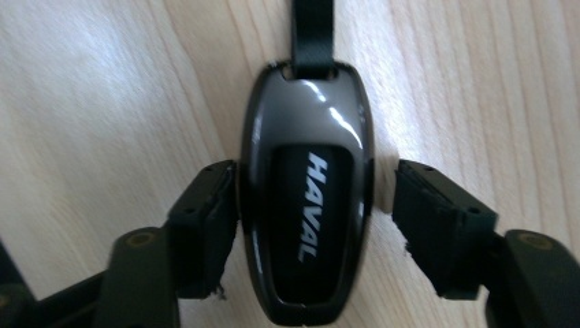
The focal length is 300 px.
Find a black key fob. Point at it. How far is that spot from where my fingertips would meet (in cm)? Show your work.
Where the fingertips would meet: at (312, 186), depth: about 11.2 cm
Black key fob: at (307, 163), depth: about 8.2 cm
Ahead = object depth - fingertip depth = 8.2 - 11.2 = -3.0 cm
Right of the fingertips: about -0.4 cm
Down from the fingertips: about -0.9 cm
Straight-line distance = sqrt(ahead^2 + right^2 + down^2) = sqrt((-3.0)^2 + (-0.4)^2 + (-0.9)^2) = 3.2 cm
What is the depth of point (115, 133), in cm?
10.2
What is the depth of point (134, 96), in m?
0.100
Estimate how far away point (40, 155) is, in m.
0.103
